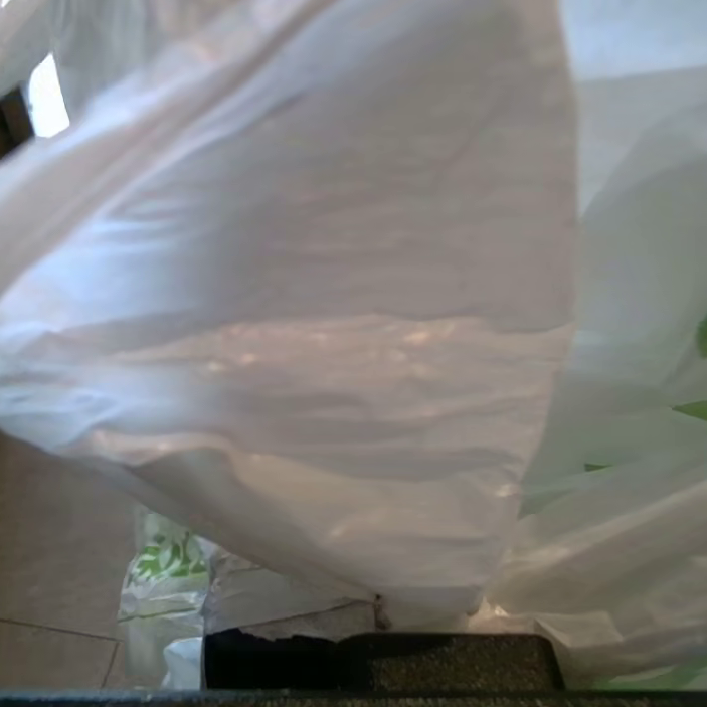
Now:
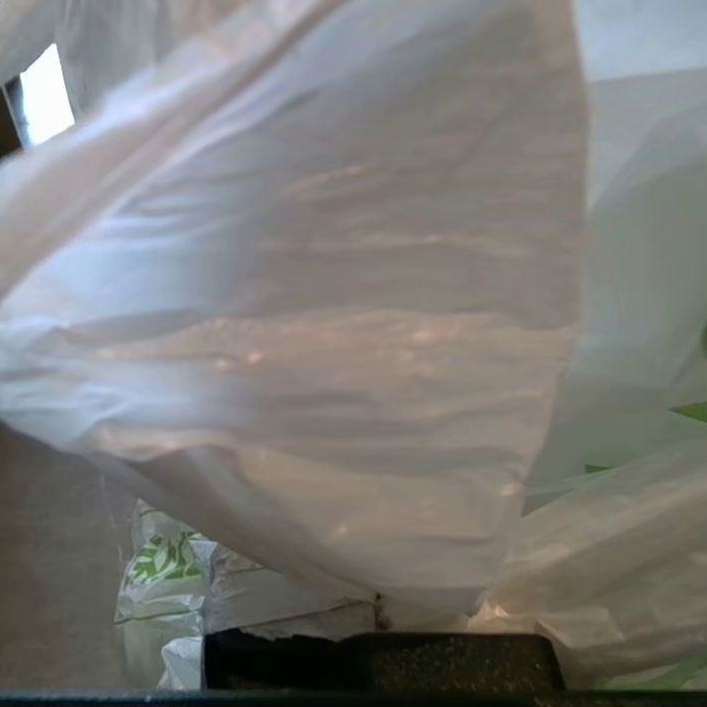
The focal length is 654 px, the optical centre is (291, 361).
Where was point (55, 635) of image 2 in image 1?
[76, 552]
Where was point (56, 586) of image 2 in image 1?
[76, 511]
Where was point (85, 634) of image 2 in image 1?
[103, 551]
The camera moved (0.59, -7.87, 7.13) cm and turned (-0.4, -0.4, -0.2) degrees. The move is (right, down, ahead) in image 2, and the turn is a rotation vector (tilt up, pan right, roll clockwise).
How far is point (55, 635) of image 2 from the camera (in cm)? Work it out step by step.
In image 1: (76, 552)
Lens distortion: small
Corrected for the turn = (76, 552) rotated by (0.4, 0.4, 0.2) degrees = (81, 546)
Disparity in y = 546 - 635 = -89 px
Pixels from centre = 546 - 361 = 185 px
Depth = (focal length × move down - pixels from centre × move ahead) / disparity = (654 × (-7.87) - 185 × 7.13) / (-89) = (-5146.98 - 1319.05) / (-89) = -6466.03 / (-89) = 72.7 cm
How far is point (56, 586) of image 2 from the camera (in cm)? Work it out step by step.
In image 1: (76, 511)
Lens distortion: small
Corrected for the turn = (76, 511) rotated by (0.4, 0.4, 0.2) degrees = (81, 505)
Disparity in y = 505 - 586 = -81 px
Pixels from centre = 505 - 361 = 144 px
Depth = (focal length × move down - pixels from centre × move ahead) / disparity = (654 × (-7.87) - 144 × 7.13) / (-81) = (-5146.98 - 1026.72) / (-81) = -6173.7 / (-81) = 76.2 cm
